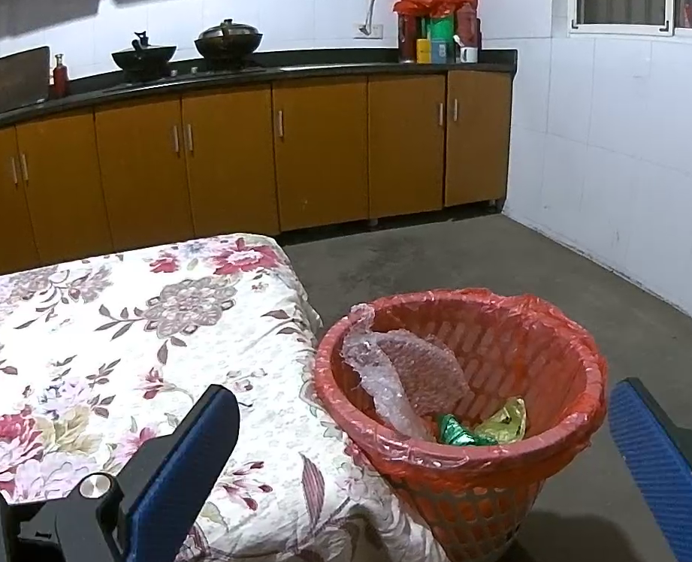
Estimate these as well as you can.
1. Let me know the depth of the green wrapper at pixel column 456, row 431. Report lengths in inches.
19.0
2. State how much farther from the camera pixel column 228, row 215 is than the yellow-green wrapper at pixel column 505, row 419. Report lengths in inches.
55.0
3. Guess how far pixel column 553, row 140 is from the lens. Report lengths in inches.
72.9
4. depth check: the red bag at pixel column 545, row 360 vs pixel column 186, row 253, which is farther
pixel column 186, row 253
